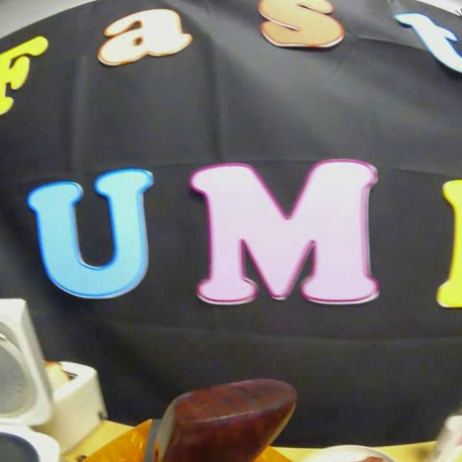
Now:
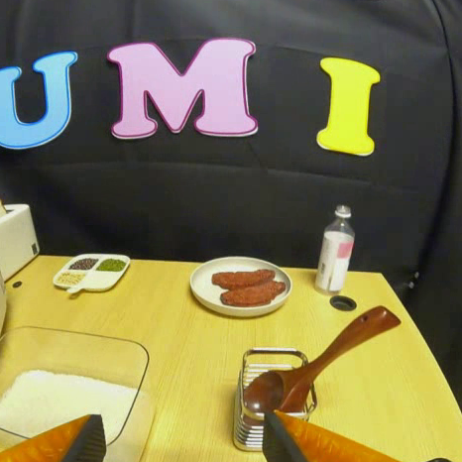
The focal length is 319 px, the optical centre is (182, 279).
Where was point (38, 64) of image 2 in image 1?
[101, 184]
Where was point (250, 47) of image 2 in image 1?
[370, 174]
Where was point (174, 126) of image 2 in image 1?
[278, 291]
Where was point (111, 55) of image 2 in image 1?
[195, 180]
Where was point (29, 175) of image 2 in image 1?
[95, 328]
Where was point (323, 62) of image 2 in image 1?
[446, 188]
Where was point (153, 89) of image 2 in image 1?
[251, 237]
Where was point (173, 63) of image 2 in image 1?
[275, 199]
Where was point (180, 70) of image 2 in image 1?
[285, 211]
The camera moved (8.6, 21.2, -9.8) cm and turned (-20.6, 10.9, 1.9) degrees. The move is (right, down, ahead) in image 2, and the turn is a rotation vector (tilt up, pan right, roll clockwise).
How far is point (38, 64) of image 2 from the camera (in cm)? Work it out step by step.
Match in image 1: (101, 184)
Lens distortion: too large to triangulate
Depth ≈ 59.3 cm
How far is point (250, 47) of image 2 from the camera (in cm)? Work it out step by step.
Match in image 1: (370, 174)
Lens distortion: too large to triangulate
Depth ≈ 55.4 cm
